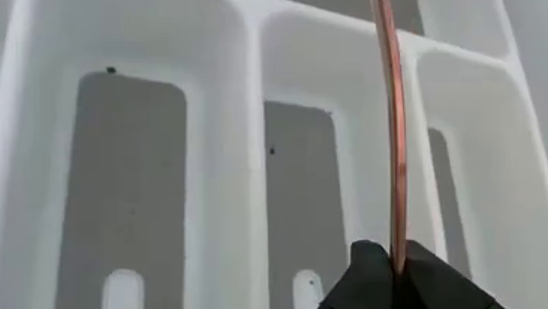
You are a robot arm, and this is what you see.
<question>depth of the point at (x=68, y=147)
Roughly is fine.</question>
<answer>approximately 16 centimetres</answer>
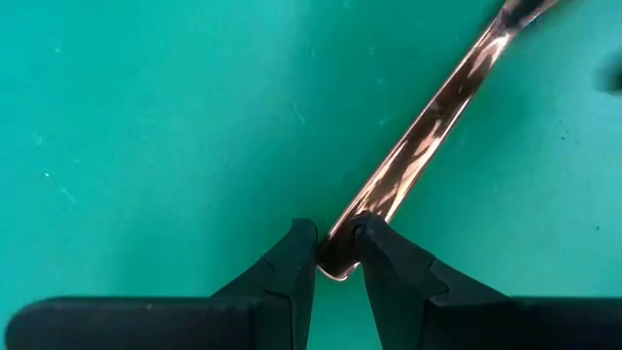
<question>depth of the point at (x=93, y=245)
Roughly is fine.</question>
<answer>approximately 9 centimetres</answer>
